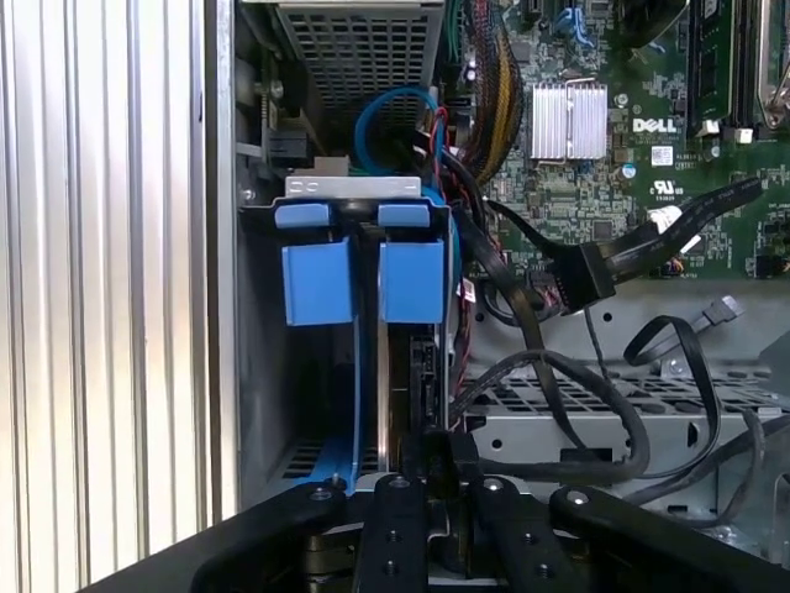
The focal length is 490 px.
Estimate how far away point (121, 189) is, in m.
0.315
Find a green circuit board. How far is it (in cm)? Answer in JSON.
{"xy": [574, 200], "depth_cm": 29.2}
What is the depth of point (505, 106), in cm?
21.4
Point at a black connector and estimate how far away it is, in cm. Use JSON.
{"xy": [580, 271], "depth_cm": 11.6}
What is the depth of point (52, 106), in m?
0.312
